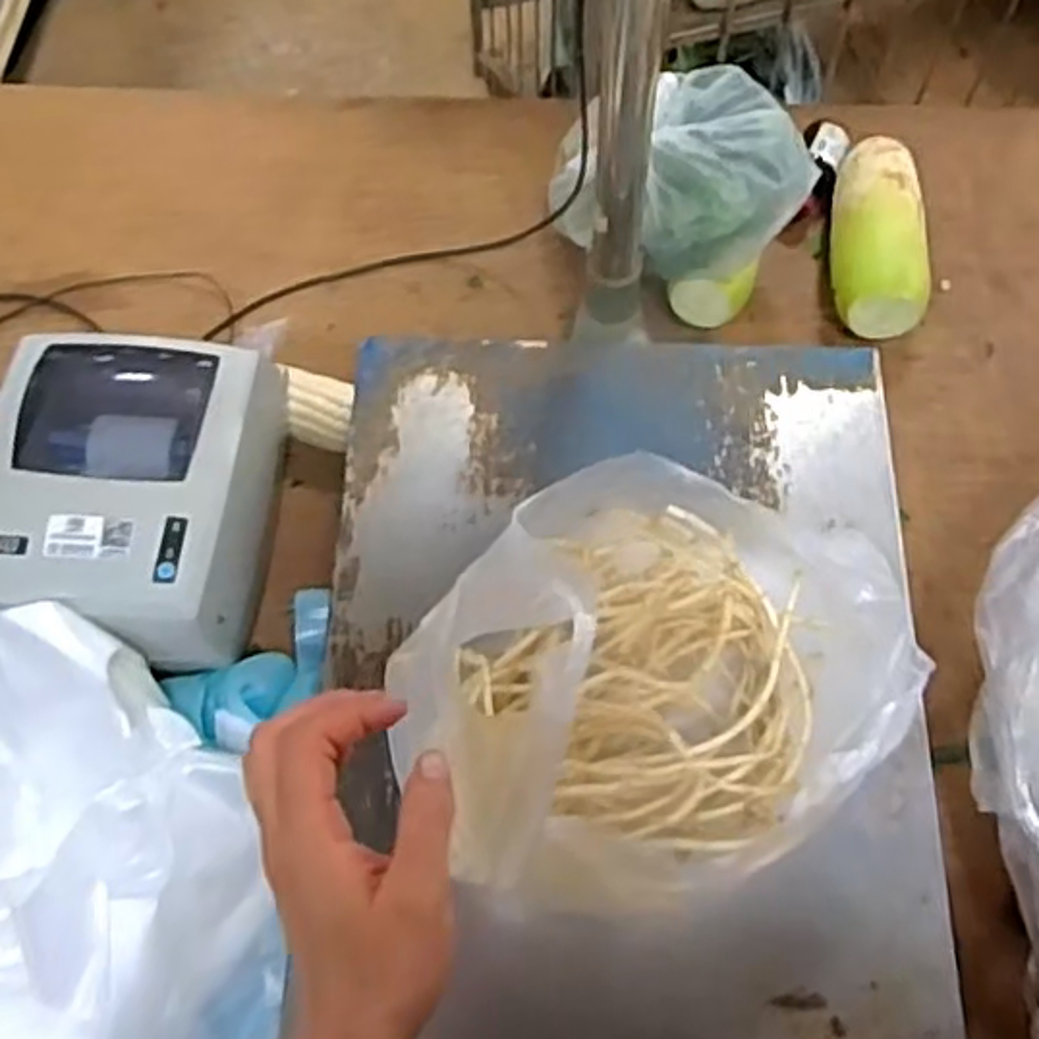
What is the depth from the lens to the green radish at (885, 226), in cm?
98.2
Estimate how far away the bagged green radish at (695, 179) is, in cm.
95.3
